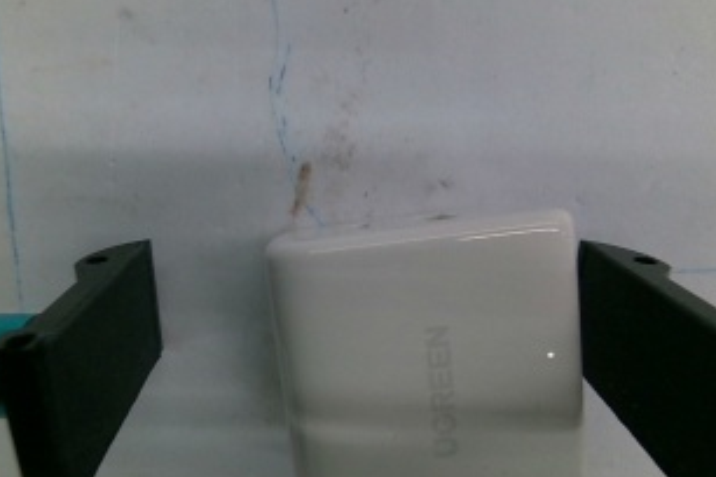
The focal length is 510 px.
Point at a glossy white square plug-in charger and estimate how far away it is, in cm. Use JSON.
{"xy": [427, 302], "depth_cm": 7.5}
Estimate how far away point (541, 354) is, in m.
0.08
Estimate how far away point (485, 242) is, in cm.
7.4
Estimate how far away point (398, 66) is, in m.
0.09
